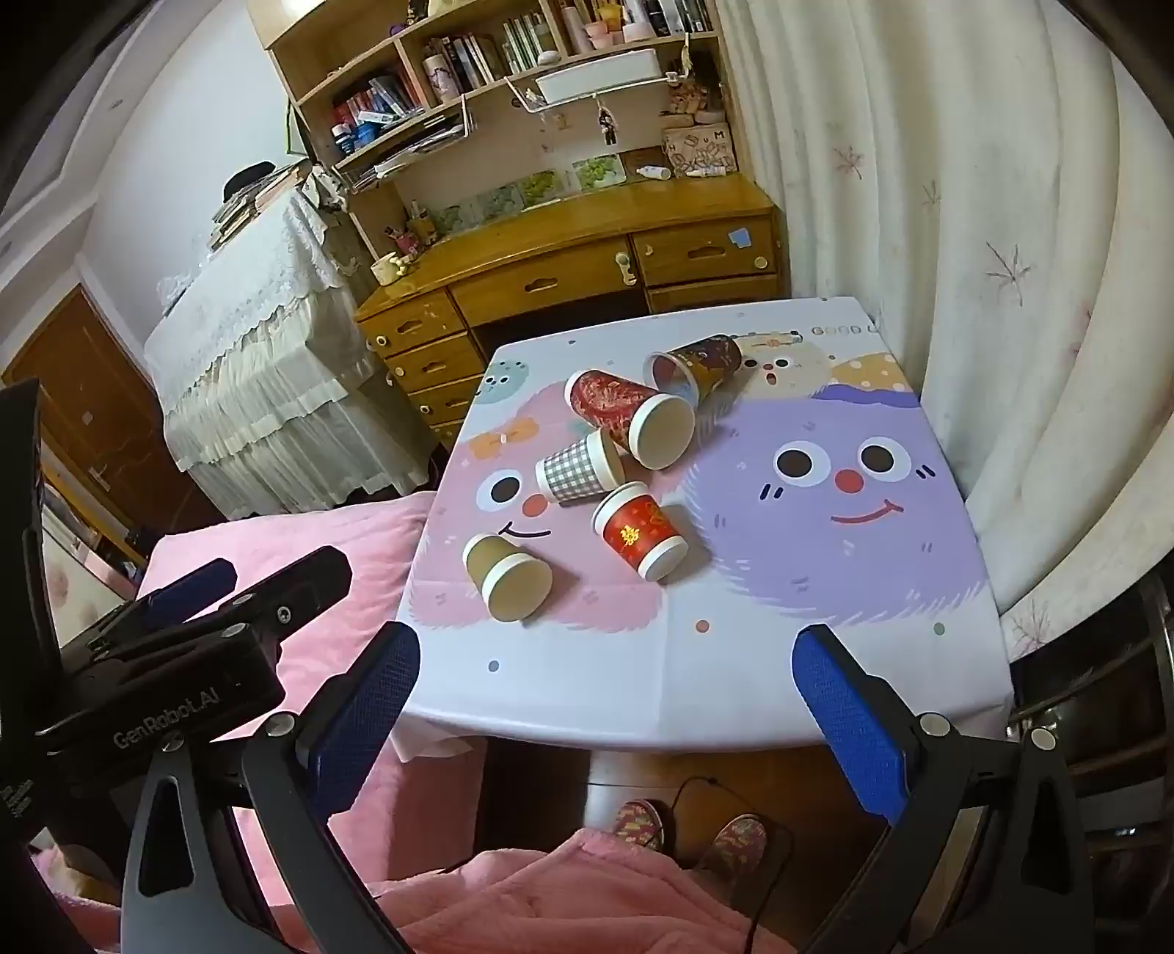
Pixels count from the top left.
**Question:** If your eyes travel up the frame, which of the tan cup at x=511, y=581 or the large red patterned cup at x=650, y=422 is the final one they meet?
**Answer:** The large red patterned cup.

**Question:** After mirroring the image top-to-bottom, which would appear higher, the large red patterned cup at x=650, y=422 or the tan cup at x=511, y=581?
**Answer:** The tan cup.

